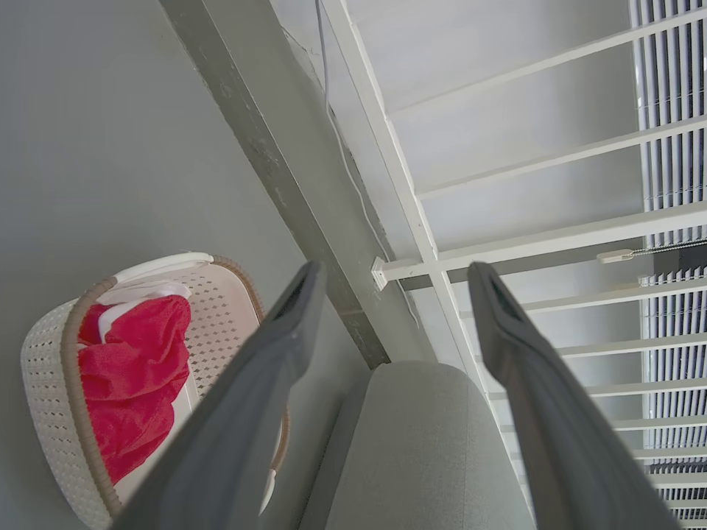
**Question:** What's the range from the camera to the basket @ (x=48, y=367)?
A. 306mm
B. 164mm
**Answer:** A. 306mm

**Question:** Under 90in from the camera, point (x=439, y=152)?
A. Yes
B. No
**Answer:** A. Yes

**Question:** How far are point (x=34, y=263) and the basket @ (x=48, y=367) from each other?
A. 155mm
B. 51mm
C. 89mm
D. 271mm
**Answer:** A. 155mm

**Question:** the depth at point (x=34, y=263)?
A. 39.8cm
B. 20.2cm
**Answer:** A. 39.8cm

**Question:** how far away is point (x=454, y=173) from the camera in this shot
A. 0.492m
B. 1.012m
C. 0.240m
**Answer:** B. 1.012m

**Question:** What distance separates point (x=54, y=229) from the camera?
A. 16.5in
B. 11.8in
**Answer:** A. 16.5in

